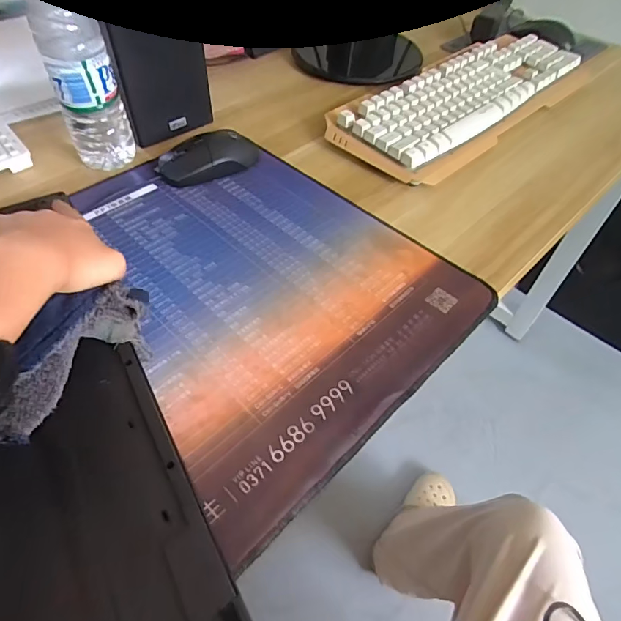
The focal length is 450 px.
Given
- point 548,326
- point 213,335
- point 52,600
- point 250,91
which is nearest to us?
point 52,600

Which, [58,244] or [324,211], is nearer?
[58,244]

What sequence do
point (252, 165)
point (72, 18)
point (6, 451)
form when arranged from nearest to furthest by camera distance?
1. point (6, 451)
2. point (72, 18)
3. point (252, 165)

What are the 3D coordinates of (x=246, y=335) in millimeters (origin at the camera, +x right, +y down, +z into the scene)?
(-53, 21, 369)

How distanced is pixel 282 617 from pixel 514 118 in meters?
0.911

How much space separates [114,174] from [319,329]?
323 mm

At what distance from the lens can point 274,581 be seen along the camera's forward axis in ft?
2.783

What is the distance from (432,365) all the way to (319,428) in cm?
10.8

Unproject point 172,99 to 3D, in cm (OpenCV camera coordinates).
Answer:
(-16.4, -25.0, 53.2)

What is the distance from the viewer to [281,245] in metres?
0.439

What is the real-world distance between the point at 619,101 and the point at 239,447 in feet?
2.443

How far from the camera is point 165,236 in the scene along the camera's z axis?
443 millimetres

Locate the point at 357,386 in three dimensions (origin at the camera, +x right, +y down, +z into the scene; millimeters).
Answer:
(35, 58, 342)

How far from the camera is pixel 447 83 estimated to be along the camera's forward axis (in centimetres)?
61.0

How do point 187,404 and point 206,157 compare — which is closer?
point 187,404

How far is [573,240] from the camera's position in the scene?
1014 millimetres

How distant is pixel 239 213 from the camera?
0.467 metres

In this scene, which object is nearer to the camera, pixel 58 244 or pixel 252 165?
pixel 58 244

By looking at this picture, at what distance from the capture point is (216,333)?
1.212 ft

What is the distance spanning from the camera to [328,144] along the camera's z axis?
21.74 inches

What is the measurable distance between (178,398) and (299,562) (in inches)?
27.14

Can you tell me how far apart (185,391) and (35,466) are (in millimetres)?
102

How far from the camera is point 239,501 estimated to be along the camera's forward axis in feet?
0.940
